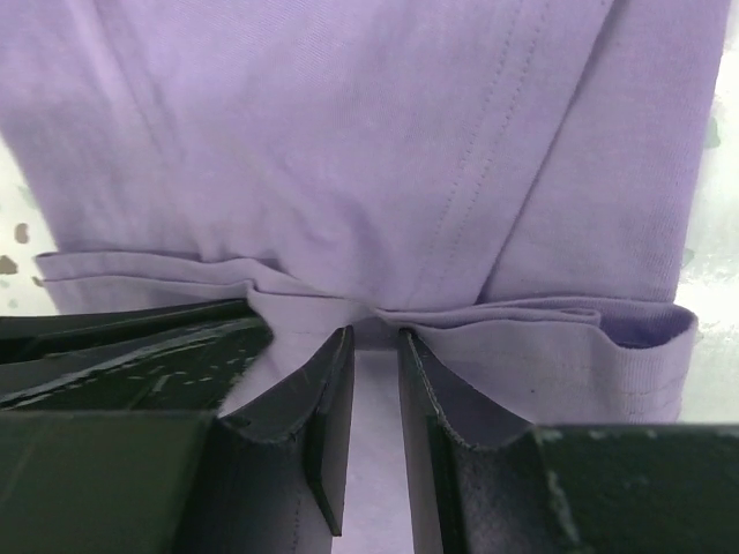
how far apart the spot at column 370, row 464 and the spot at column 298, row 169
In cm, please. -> 11.5 cm.
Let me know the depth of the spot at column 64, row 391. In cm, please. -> 11.4 cm.
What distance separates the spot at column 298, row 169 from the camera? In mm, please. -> 140 mm.
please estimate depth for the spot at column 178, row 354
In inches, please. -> 5.4 in.
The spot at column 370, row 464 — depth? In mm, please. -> 178 mm.
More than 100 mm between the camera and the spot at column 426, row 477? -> No.
